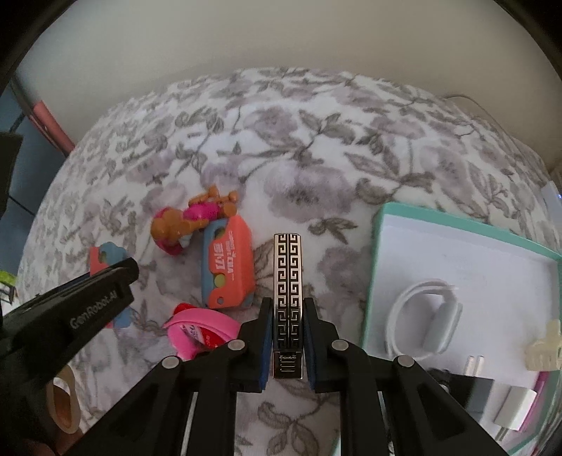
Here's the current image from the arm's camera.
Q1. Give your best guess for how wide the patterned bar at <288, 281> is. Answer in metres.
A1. 0.015 m.

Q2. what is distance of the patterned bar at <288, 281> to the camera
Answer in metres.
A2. 0.115 m.

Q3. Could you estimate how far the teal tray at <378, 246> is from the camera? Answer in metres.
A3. 0.131 m.

